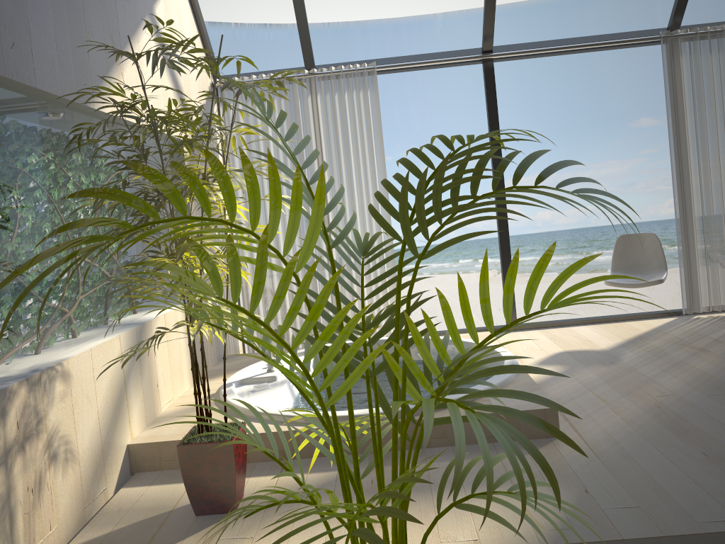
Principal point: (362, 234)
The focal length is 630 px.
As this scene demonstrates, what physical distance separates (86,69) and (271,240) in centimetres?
203

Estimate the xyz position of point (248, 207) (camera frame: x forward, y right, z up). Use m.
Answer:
(4.68, -0.85, 0.20)

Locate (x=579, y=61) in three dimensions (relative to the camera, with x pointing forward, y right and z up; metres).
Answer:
(14.34, 4.97, 3.94)

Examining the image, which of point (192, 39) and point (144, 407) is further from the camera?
point (144, 407)

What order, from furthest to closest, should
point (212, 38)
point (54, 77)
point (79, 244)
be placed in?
1. point (212, 38)
2. point (54, 77)
3. point (79, 244)

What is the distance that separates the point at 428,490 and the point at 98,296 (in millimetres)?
1548

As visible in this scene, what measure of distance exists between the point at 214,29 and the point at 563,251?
9391mm

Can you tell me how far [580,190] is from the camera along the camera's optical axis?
3.79 feet

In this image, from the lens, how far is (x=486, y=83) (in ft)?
15.5

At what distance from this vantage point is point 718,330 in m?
4.16

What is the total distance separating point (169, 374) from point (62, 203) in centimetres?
118

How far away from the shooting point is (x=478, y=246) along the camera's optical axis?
14971 mm

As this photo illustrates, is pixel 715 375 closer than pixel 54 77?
No

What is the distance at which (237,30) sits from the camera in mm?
14086

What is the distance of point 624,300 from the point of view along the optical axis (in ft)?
47.2

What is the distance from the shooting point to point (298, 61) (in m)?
14.6

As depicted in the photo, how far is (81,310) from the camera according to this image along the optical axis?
2477 millimetres

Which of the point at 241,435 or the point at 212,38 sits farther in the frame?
the point at 212,38

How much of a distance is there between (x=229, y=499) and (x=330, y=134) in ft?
9.80

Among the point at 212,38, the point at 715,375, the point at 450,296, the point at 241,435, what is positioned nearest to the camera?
the point at 241,435

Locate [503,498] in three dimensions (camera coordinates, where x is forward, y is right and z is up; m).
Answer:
(2.12, 0.48, -0.89)

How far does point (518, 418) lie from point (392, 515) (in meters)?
0.22

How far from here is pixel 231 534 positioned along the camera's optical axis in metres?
2.05
